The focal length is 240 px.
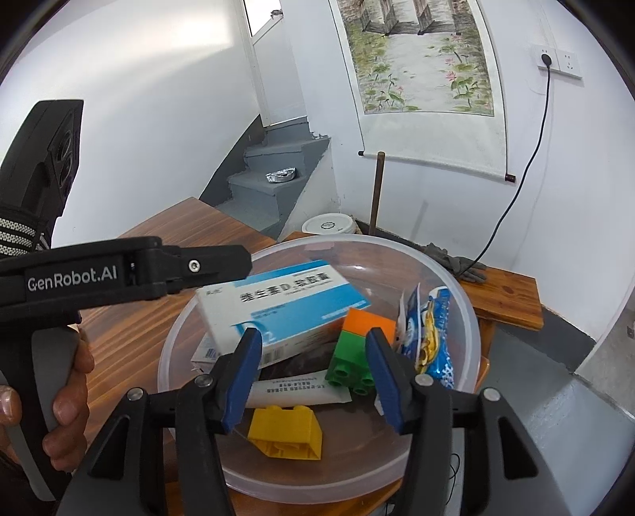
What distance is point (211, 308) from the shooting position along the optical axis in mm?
147

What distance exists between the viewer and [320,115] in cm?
125.8

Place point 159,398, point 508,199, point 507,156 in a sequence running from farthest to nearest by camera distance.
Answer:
1. point 508,199
2. point 507,156
3. point 159,398

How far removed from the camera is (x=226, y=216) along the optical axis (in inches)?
19.40

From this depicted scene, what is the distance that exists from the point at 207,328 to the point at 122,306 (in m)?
0.273

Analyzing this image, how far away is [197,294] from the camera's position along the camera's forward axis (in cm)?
15.6

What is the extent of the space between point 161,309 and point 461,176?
102.6 cm

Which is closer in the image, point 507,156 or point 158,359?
point 158,359

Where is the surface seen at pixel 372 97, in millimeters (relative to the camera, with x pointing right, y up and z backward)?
(274, 814, -902)

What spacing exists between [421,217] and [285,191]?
0.753 m

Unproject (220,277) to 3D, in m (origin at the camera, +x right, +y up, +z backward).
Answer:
(-0.047, -0.003, -0.117)

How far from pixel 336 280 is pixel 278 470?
140 mm

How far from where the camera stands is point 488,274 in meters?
0.627

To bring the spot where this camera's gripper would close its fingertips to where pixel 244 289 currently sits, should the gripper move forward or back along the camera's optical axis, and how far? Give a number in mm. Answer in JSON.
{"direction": "forward", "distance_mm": 38}

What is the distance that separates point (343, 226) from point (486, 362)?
3.997 feet

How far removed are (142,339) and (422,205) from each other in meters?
1.141

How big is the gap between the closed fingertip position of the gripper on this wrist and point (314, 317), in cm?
2.6

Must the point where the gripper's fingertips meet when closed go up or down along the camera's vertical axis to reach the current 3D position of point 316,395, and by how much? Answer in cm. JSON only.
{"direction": "down", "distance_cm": 3.9}

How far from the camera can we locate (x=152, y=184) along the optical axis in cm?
153.2

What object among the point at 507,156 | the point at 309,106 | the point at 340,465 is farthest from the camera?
the point at 309,106

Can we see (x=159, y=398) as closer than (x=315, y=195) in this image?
Yes

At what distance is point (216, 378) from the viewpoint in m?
0.076

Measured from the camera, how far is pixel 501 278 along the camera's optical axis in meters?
0.598

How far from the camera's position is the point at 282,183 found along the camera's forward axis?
134.1 centimetres

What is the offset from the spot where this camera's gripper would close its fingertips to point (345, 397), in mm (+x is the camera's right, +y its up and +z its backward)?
(19, -40, -5)

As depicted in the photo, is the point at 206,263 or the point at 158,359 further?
the point at 158,359

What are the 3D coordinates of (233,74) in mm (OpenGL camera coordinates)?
(-681, 1692, -1509)
